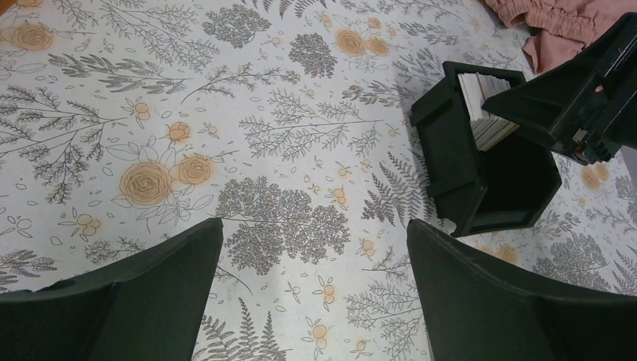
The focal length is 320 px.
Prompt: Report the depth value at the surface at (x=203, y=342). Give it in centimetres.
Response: 25.4 centimetres

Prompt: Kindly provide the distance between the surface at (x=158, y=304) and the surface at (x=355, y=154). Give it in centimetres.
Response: 28.9 centimetres

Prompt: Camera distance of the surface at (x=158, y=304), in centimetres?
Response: 9.0 centimetres

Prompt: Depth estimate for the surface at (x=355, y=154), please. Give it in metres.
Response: 0.358 metres

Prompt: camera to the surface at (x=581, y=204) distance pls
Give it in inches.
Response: 18.7 inches

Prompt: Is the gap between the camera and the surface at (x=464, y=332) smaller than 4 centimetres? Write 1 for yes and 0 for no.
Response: 0

